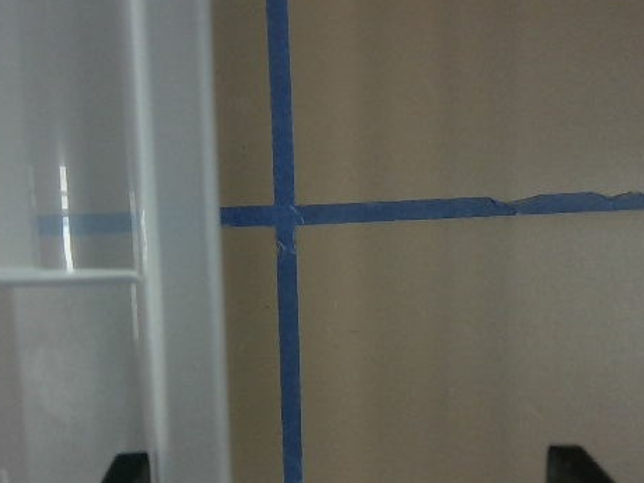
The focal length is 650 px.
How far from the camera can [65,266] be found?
0.303m

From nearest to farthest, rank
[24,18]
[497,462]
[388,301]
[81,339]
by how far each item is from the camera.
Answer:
[24,18], [81,339], [388,301], [497,462]

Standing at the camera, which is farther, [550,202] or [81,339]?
[550,202]

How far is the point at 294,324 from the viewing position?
324 mm

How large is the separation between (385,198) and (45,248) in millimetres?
164

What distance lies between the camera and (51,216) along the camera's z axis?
0.299 m

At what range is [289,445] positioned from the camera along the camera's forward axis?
13.24 inches

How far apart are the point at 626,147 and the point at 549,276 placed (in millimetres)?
75

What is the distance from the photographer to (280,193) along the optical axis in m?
0.311

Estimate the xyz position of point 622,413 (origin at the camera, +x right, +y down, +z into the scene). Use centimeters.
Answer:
(16.2, 9.3, 35.5)

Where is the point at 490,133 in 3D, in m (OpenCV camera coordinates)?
(0.082, -0.053, 0.318)

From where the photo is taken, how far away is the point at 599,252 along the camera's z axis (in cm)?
33.6

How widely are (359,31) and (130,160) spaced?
0.402ft

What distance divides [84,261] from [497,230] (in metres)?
0.203

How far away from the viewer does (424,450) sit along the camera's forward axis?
0.346 meters

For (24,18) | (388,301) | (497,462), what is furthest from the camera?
(497,462)

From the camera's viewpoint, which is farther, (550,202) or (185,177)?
(550,202)

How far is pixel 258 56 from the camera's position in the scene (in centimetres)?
29.8

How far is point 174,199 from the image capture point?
0.999ft

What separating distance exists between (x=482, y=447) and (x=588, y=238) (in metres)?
0.123

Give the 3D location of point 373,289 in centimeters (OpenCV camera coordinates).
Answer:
(2.6, 2.4, 32.6)

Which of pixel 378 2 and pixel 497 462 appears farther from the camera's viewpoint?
pixel 497 462

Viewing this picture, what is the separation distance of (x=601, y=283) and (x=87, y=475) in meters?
0.276
